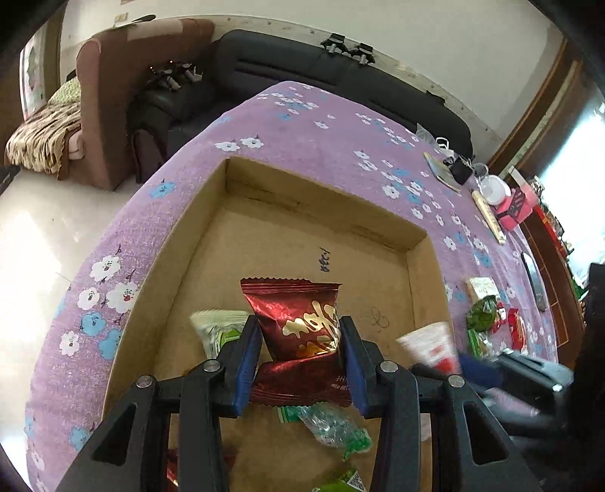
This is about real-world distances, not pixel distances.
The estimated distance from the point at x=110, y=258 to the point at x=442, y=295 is 260 mm.
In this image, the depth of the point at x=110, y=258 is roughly 125 mm.
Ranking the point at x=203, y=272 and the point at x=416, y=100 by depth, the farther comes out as the point at x=416, y=100.
